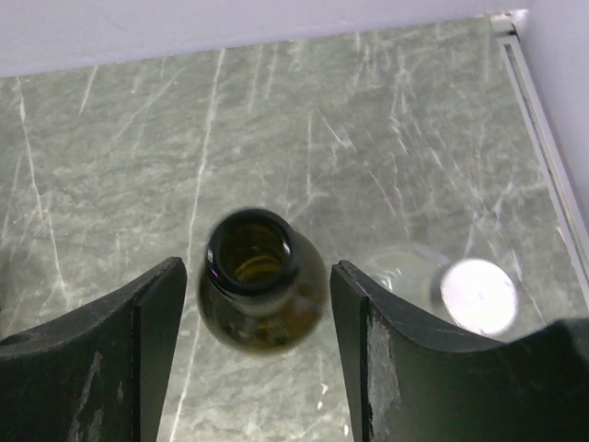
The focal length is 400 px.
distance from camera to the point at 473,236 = 42.4 cm.
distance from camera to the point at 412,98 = 46.1 cm.
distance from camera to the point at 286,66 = 46.4 cm.
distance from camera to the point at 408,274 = 40.9 cm.
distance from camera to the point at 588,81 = 44.0 cm.
